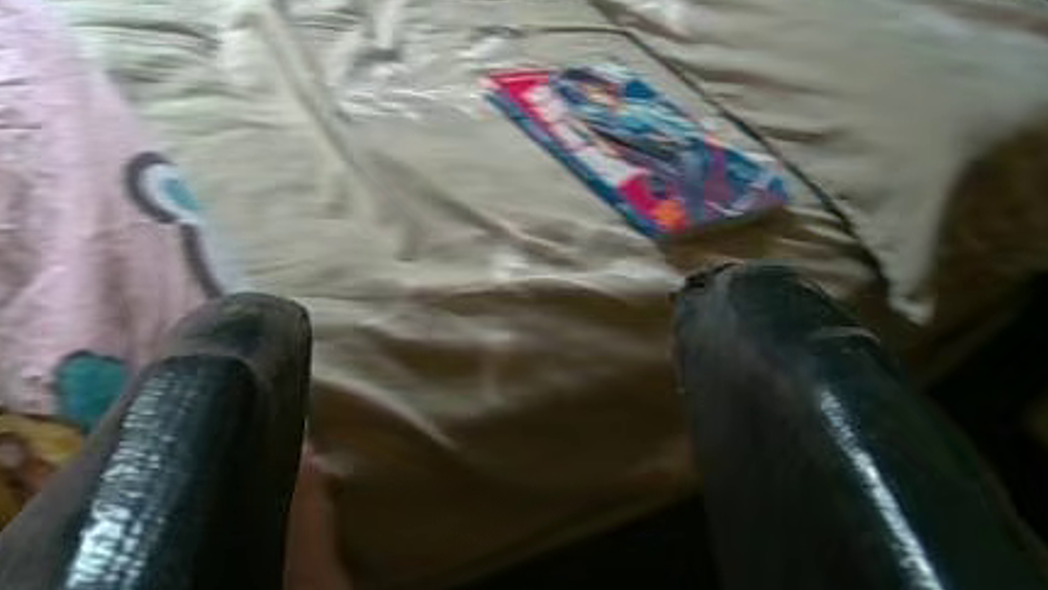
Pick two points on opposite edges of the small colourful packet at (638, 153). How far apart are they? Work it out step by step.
Actual size ~ 23.0 cm
Opposite edges: (512, 74), (744, 221)
Apparent size = sqrt((744 - 512)**2 + (221 - 74)**2) = 275 px
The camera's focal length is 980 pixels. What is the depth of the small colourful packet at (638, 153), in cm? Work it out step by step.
Distance = focal length * actual size / apparent size = 980 * 23.0 / 275 = 82.0 cm
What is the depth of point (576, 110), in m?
0.797
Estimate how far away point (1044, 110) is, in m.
0.782
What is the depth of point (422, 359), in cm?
56.2
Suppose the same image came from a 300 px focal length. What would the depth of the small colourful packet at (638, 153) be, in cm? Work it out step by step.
Distance = focal length * actual size / apparent size = 300 * 23.0 / 275 = 25.1 cm
